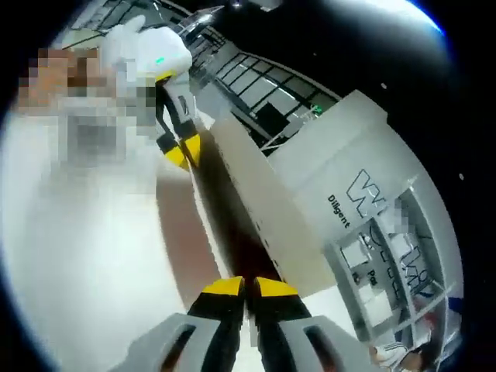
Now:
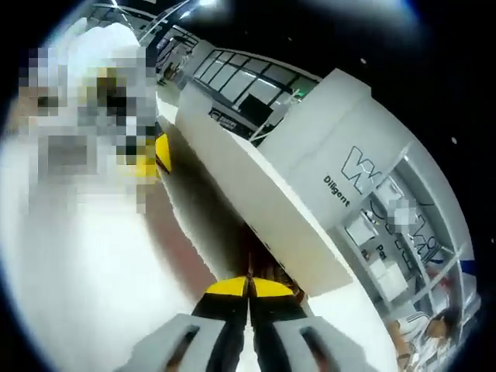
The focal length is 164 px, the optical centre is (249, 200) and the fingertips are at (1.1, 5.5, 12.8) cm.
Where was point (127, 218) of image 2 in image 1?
[144, 213]
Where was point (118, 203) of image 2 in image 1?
[138, 194]
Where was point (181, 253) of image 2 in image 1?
[188, 252]
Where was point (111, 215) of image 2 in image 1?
[131, 207]
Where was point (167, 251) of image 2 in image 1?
[176, 249]
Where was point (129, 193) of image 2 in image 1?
[150, 184]
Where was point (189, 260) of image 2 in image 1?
[194, 259]
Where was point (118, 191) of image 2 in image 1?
[141, 181]
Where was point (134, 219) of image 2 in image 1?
[151, 215]
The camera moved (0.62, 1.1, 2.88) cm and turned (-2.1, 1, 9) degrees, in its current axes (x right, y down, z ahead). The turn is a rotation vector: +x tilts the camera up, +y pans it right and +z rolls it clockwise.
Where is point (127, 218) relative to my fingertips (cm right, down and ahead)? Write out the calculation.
Same point in image 1: (144, 213)
Lens distortion: too large to triangulate
Depth ≈ 14.8 cm
Right of the camera ≈ -13.9 cm
Down from the camera ≈ 2.1 cm
Offset = (right, down, depth) - fingertips = (-13.9, 2.1, 14.8) - (1.1, 5.5, 12.8) = (-15.0, -3.4, 2.0) cm
Would closing now pinch that exact spot? no
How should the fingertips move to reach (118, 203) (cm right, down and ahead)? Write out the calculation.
Same point in image 1: (138, 194)
Lens distortion: too large to triangulate
Depth ≈ 14.9 cm
Right of the camera ≈ -15.7 cm
Down from the camera ≈ 0.3 cm
Offset = (right, down, depth) - fingertips = (-15.7, 0.3, 14.9) - (1.1, 5.5, 12.8) = (-16.8, -5.2, 2.1) cm
Would closing now pinch that exact spot? no
